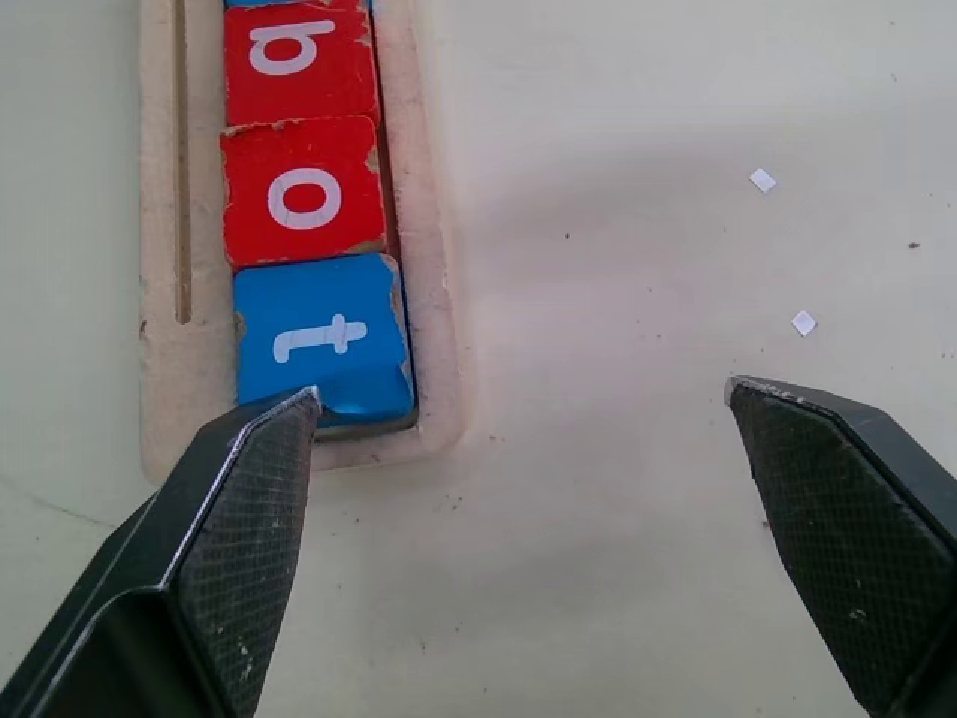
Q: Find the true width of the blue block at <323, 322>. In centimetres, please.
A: 3 cm
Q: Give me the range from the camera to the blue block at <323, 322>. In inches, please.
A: 4 in
